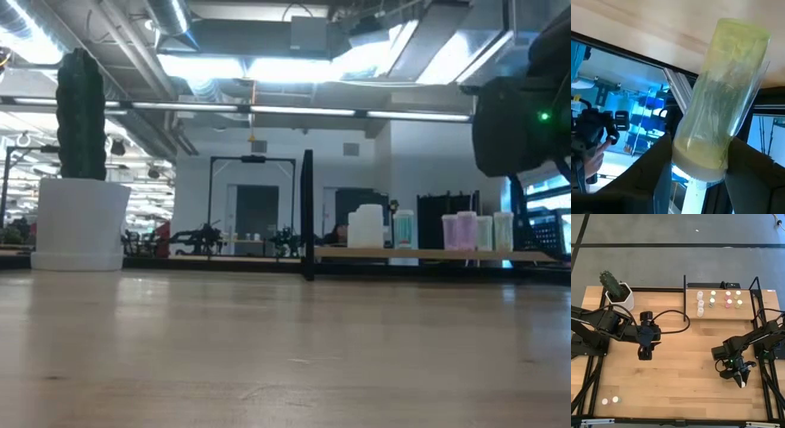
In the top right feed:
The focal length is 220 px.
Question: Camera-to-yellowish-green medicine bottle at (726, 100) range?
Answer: About 9.5cm.

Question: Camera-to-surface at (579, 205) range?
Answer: About 3.5cm.

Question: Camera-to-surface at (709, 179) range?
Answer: About 9.3cm.

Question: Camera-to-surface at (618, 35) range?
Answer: About 19.9cm.

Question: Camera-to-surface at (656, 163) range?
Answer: About 7.3cm.

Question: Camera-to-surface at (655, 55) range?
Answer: About 23.2cm.

